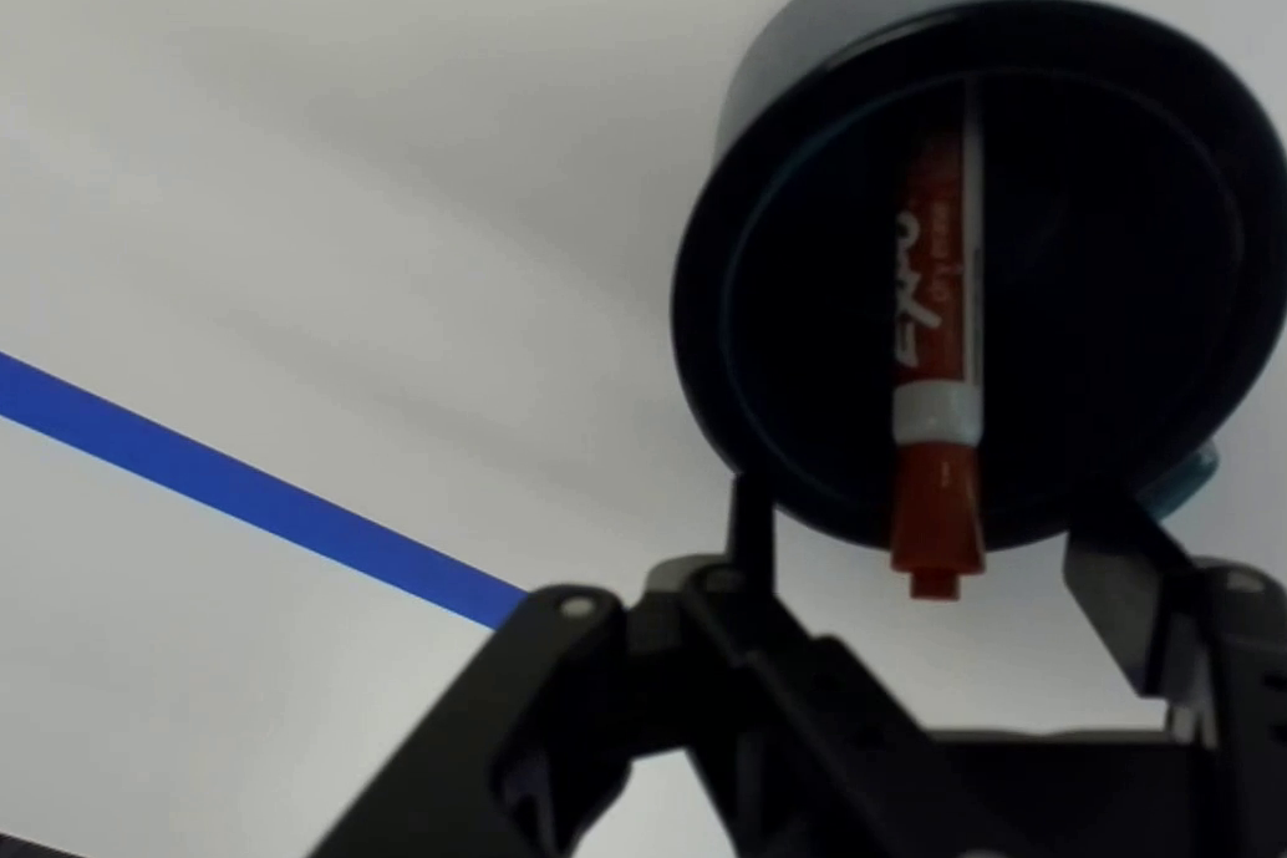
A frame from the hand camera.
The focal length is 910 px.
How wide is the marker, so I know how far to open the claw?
Roughly 0.015 meters.

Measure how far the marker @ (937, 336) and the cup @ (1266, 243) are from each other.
Roughly 0.053 meters.

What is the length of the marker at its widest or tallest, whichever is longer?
Roughly 0.083 meters.

